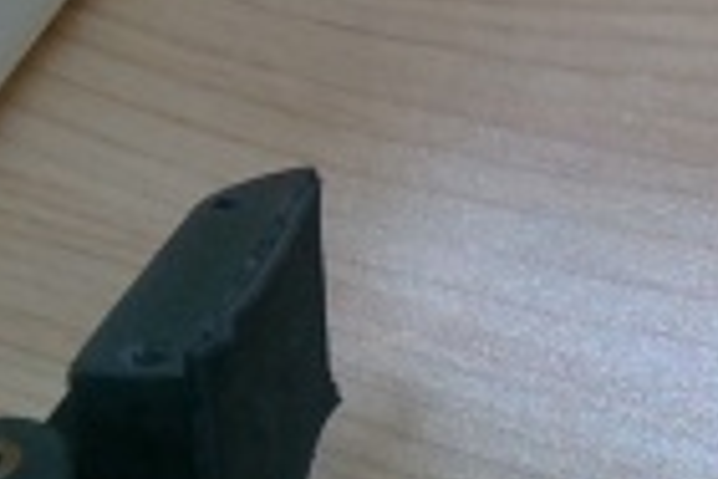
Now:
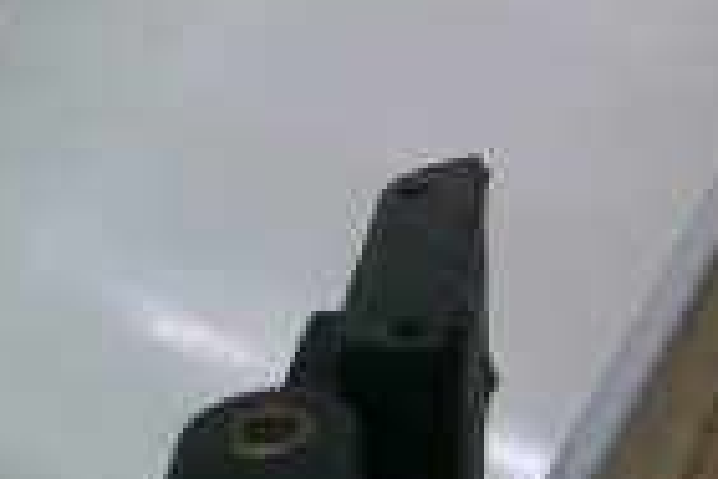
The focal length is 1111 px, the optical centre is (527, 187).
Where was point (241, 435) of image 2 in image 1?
on the gripper
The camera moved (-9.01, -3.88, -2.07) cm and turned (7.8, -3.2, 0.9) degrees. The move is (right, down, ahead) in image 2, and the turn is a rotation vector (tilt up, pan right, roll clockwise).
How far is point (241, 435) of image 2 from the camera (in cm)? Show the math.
Same point in image 1: it moves with the camera, so can't triangulate
Depth ~ 7.0 cm
